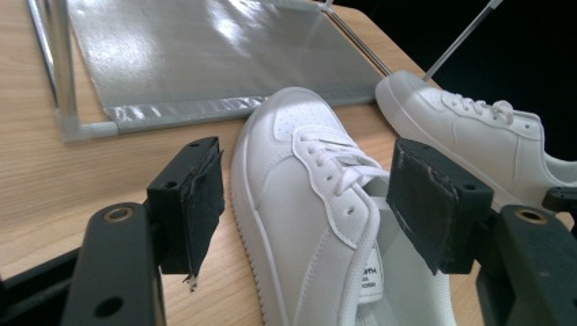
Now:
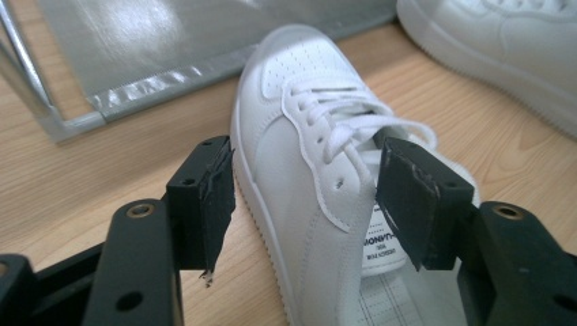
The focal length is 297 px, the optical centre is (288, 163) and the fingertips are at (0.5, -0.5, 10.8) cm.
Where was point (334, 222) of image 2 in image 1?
[344, 240]
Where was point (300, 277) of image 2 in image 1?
[301, 293]
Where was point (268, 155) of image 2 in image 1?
[276, 187]
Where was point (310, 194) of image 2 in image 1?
[320, 219]
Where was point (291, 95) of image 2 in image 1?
[301, 141]
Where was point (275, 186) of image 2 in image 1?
[279, 213]
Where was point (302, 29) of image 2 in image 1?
[307, 92]
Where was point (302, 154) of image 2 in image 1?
[312, 187]
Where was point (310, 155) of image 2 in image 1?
[321, 189]
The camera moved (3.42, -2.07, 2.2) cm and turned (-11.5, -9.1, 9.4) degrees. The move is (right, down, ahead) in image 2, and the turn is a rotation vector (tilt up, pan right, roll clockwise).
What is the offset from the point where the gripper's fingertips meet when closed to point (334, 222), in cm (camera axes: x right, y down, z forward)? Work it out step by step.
Match in image 1: (344, 240)
Lens distortion: small
With the camera's turn undone = (344, 240) rotated by (11.5, 9.1, -9.4) degrees = (400, 167)
Disparity in x = 400 - 334 = 66 px
Pixels from centre = 400 - 288 = 112 px
Depth = (focal length · move right - pixels from centre · move ahead) / disparity = (297 · 3.42 - 112 · 2.2) / 66 = (1015.74 - 246.4) / 66 = 769.34 / 66 = 11.7 cm
Right of the camera = (x - centre x) · depth / focal length = (334 - 288) · 11.7 / 297 = 1.8 cm
Down from the camera = (y - centre y) · depth / focal length = (222 - 163) · 11.7 / 297 = 2.3 cm
Offset = (right, down, depth) - fingertips = (1.8, 2.3, 11.7) - (0.5, -0.5, 10.8) = (1.3, 2.8, 0.9) cm
Would the fingertips close on that exact spot? no
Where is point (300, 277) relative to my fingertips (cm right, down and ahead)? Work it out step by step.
Match in image 1: (301, 293)
Lens distortion: small
With the camera's turn undone = (301, 293) rotated by (11.5, 9.1, -9.4) degrees = (362, 222)
Disparity in x = 362 - 300 = 62 px
Pixels from centre = 362 - 288 = 74 px
Depth = (focal length · move right - pixels from centre · move ahead) / disparity = (297 · 3.42 - 74 · 2.2) / 62 = (1015.74 - 162.8) / 62 = 852.94 / 62 = 13.8 cm
Right of the camera = (x - centre x) · depth / focal length = (300 - 288) · 13.8 / 297 = 0.6 cm
Down from the camera = (y - centre y) · depth / focal length = (277 - 163) · 13.8 / 297 = 5.3 cm
Offset = (right, down, depth) - fingertips = (0.6, 5.3, 13.8) - (0.5, -0.5, 10.8) = (0.1, 5.8, 3.0) cm
Would the fingertips close on that exact spot? no
